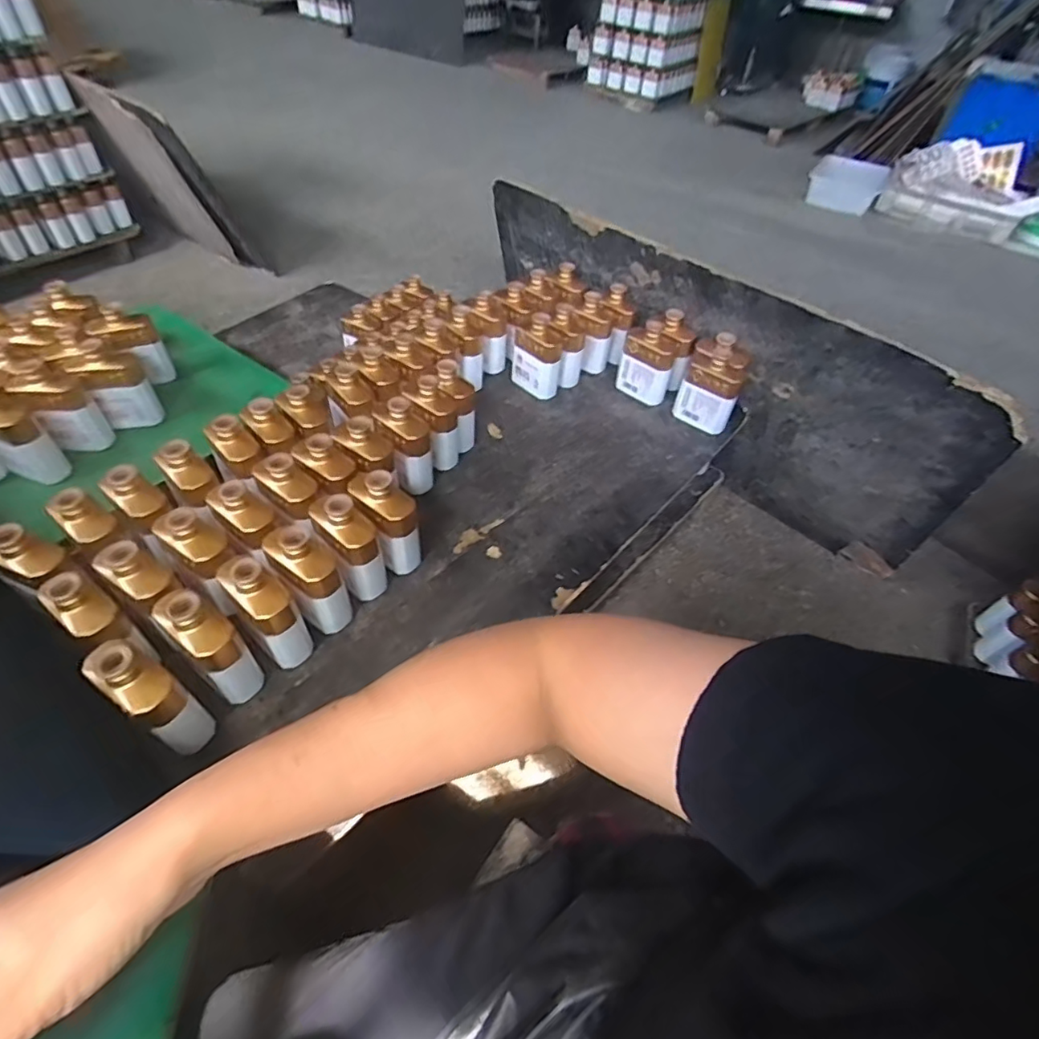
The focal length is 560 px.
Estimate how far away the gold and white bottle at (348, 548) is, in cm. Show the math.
Endpoints: (321, 496), (380, 596)
Actual span ~ 17.3 cm
Span in the image = sqrt((380 - 321)**2 + (596 - 496)**2) = 116 px
Depth = focal length * actual span / span in the image = 560 * 17.3 / 116 = 83.5 cm
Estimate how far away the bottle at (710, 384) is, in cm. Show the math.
Endpoints: (733, 334), (693, 428)
Actual span ~ 21.5 cm
Span in the image = sqrt((733 - 693)**2 + (428 - 334)**2) = 102 px
Depth = focal length * actual span / span in the image = 560 * 21.5 / 102 = 118.0 cm
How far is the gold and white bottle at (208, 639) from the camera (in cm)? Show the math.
Endpoints: (163, 596), (257, 694)
Actual span ~ 17.3 cm
Span in the image = sqrt((257 - 163)**2 + (694 - 596)**2) = 136 px
Depth = focal length * actual span / span in the image = 560 * 17.3 / 136 = 71.2 cm
